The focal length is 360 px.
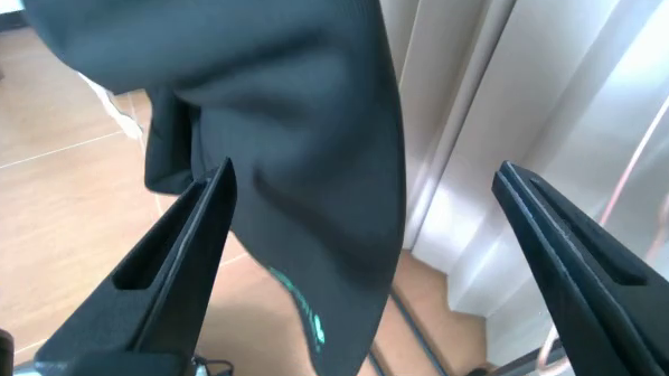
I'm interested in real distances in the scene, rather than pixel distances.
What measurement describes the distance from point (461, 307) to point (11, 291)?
4.790ft

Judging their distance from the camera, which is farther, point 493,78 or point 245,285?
point 245,285

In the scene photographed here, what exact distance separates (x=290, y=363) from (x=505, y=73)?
3.247 feet

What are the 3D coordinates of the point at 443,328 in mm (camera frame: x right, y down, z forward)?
(360, 465, 1178)

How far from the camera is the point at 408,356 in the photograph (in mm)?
1126

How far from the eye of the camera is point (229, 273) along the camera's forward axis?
127.1 cm

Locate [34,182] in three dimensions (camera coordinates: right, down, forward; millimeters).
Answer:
(-1181, -20, 1401)

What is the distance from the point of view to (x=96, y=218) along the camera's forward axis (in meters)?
1.338

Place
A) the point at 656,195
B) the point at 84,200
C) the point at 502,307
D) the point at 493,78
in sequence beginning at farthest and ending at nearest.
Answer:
the point at 84,200 → the point at 502,307 → the point at 493,78 → the point at 656,195

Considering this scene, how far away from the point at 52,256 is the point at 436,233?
131.0 cm

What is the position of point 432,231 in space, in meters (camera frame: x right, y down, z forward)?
(0.311, 0.138, 1.145)

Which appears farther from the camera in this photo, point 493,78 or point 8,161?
point 8,161

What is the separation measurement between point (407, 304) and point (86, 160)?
4.646 ft

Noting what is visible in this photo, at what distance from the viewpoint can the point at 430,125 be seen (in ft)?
3.272

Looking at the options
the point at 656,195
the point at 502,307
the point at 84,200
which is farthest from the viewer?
the point at 84,200

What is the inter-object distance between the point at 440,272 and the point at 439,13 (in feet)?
2.857

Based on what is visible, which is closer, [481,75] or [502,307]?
[481,75]

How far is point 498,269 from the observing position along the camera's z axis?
945mm

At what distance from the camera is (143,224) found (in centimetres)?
134.1

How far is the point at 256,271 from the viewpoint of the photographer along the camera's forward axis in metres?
1.278

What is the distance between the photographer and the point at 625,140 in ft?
1.821

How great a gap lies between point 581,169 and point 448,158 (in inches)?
12.91

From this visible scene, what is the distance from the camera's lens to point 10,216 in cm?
130.6
